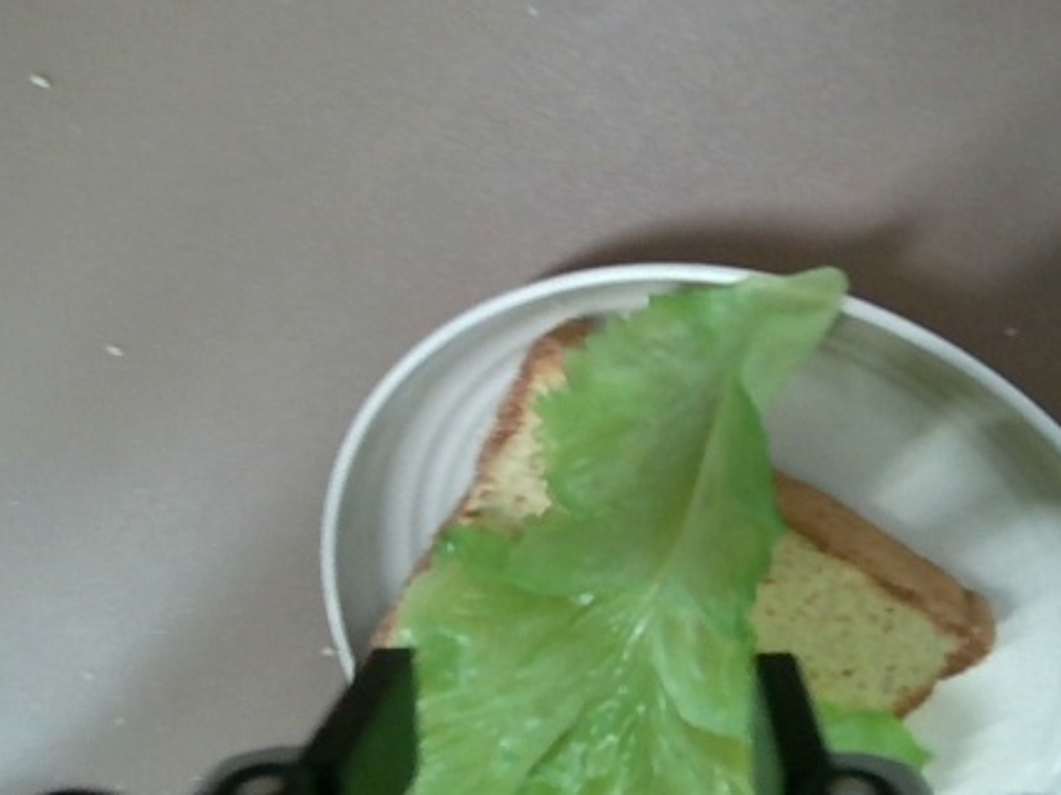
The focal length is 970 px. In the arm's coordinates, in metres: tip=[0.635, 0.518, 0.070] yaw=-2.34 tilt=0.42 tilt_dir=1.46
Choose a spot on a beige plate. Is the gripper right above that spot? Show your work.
Beige plate: at (1020, 495)
Going straight down, the gripper lands at: (647, 599)
Error right in the image ≈ 0.067 m
Error up in the image ≈ 0.017 m
Image right, in the arm's axes = (cos(yaw), sin(yaw)) = (cos(-2.34), sin(-2.34)) = (-0.696, -0.718)
Image up, in the arm's axes = (-sin(yaw), cos(yaw)) = (0.718, -0.696)
Move = error right · image right + error up · image up = 0.067 · (-0.696, -0.718) + 0.017 · (0.718, -0.696) = (-0.034, -0.060) m
Goal = tip + move = (0.635, 0.518) + (-0.034, -0.060) = (0.601, 0.458) m
Length of the move = √((-0.034)² + (-0.060)²) = 0.069 m
Lined up (within 0.02 m)? 0.069 ≥ 0.02, so no
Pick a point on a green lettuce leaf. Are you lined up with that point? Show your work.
Green lettuce leaf: at (619, 619)
Going straight down, the gripper lands at: (647, 599)
Error right in the image ≈ -0.006 m
Error up in the image ≈ -0.008 m
Image right, in the arm's axes = (cos(yaw), sin(yaw)) = (cos(-2.34), sin(-2.34)) = (-0.696, -0.718)
Image up, in the arm's axes = (-sin(yaw), cos(yaw)) = (0.718, -0.696)
Move = error right · image right + error up · image up = -0.006 · (-0.696, -0.718) + (-0.008) · (0.718, -0.696) = (-0.002, 0.010) m
Goal = tip + move = (0.635, 0.518) + (-0.002, 0.010) = (0.633, 0.528) m
Length of the move = √((-0.002)² + 0.010²) = 0.010 m
Lined up (within 0.02 m)? 0.010 < 0.02, so yes
